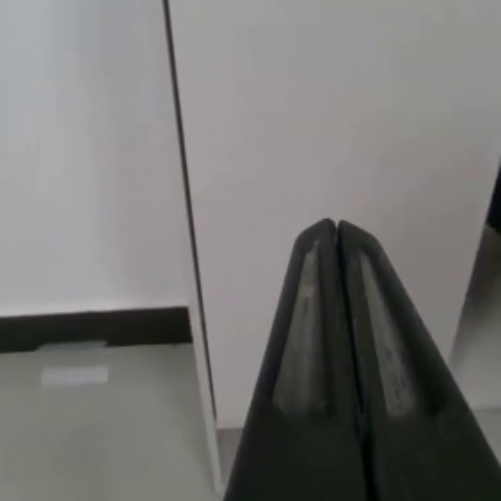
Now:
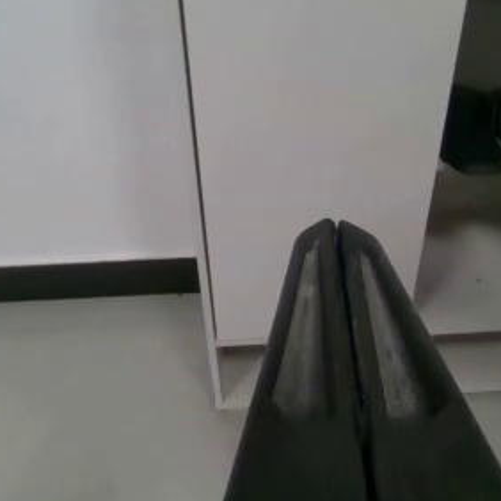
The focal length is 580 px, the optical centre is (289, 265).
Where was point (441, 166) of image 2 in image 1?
[480, 225]
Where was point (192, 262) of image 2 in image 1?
[184, 311]
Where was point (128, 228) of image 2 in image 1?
[116, 275]
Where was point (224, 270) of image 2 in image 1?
[225, 349]
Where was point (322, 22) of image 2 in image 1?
[348, 70]
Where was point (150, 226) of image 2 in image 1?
[140, 273]
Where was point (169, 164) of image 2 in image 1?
[162, 207]
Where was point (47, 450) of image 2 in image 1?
out of view
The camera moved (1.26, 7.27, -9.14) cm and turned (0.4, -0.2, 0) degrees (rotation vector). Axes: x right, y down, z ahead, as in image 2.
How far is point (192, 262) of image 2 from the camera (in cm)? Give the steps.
In image 1: (184, 311)
Lens distortion: small
Corrected for the turn = (184, 311) rotated by (-0.4, 0.2, 0) degrees = (186, 315)
Parallax in y = 315 − 262 = 53 px
Pixels from centre = 315 − 265 = 50 px
Depth = (focal length × move down − pixels from centre × move ahead) / parallax = (580 × 7.27 − 50 × (-9.14)) / 53 = (4216.6 − (-457)) / 53 = 4673.6 / 53 = 88.2 cm
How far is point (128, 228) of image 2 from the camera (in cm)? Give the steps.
In image 1: (116, 275)
Lens distortion: small
Corrected for the turn = (116, 275) rotated by (-0.4, 0.2, 0) degrees = (118, 279)
Parallax in y = 279 − 228 = 51 px
Pixels from centre = 279 − 265 = 14 px
Depth = (focal length × move down − pixels from centre × move ahead) / parallax = (580 × 7.27 − 14 × (-9.14)) / 51 = (4216.6 − (-127.96)) / 51 = 4344.56 / 51 = 85.2 cm
